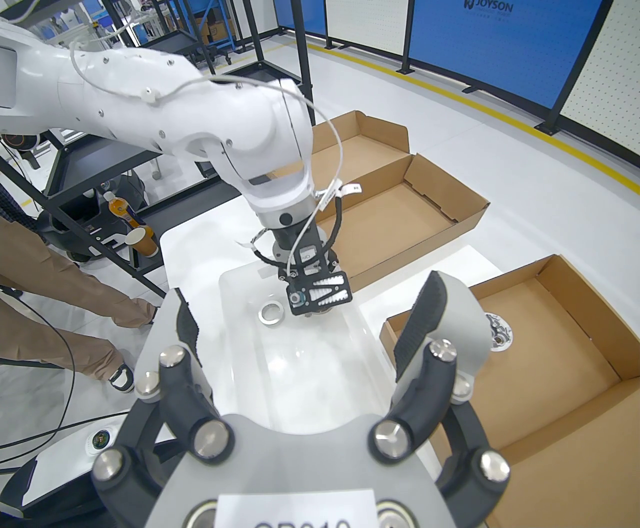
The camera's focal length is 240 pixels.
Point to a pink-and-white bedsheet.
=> can't see any pink-and-white bedsheet
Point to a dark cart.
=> x=101, y=165
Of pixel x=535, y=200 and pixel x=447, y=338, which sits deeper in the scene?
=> pixel x=535, y=200
